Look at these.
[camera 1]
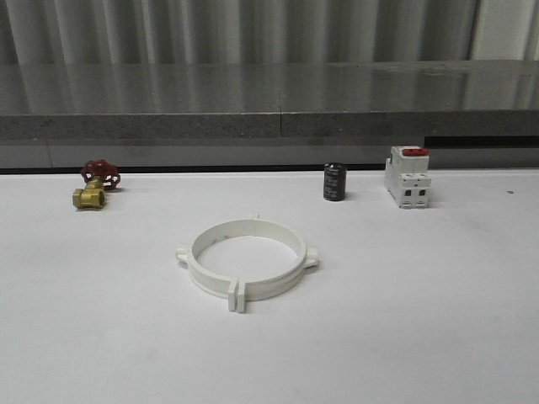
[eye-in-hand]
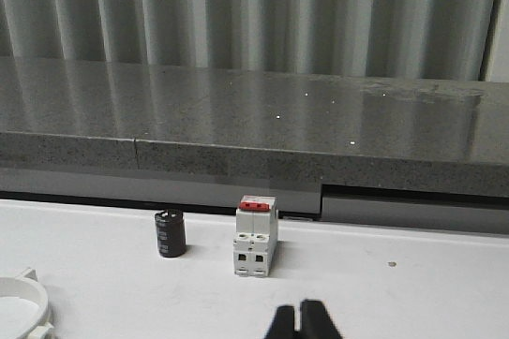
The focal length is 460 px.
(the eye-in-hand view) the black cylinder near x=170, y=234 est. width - 2.9 centimeters
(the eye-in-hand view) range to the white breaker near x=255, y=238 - 46.5 centimeters
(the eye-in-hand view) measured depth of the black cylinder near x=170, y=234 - 49.0 centimeters
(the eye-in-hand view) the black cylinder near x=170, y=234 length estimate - 5.2 centimeters
